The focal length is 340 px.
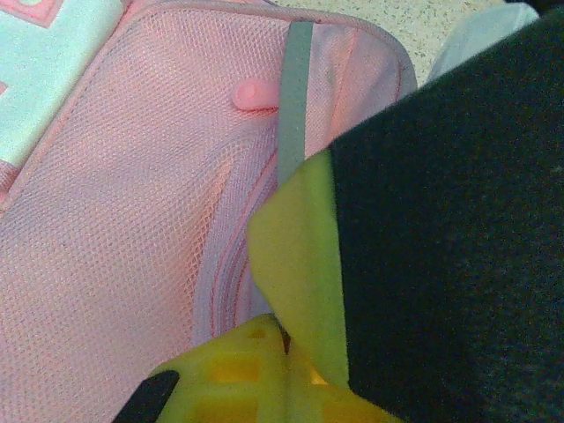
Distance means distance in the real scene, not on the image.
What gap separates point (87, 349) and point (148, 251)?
0.043 metres

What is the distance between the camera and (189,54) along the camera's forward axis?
0.162 meters

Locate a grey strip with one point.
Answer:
[299, 88]

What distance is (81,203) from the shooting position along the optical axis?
0.466ft

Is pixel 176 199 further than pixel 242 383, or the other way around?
pixel 176 199

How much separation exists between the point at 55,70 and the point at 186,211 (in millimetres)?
117

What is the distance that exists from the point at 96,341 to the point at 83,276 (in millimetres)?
26

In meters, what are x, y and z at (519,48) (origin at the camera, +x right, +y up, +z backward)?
(0.023, 0.016, -0.033)

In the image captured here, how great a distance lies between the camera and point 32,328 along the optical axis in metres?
0.129

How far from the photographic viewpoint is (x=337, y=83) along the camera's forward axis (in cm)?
13.2

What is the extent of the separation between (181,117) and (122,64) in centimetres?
3.8

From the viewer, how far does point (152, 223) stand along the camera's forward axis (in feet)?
0.462

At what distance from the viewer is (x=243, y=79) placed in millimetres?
157

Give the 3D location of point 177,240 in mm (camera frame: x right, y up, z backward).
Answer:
(-43, -12, -141)

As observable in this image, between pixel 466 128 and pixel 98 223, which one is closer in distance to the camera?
pixel 466 128

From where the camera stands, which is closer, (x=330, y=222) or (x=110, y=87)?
(x=330, y=222)

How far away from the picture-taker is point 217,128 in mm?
157

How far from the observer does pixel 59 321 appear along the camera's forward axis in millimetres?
131
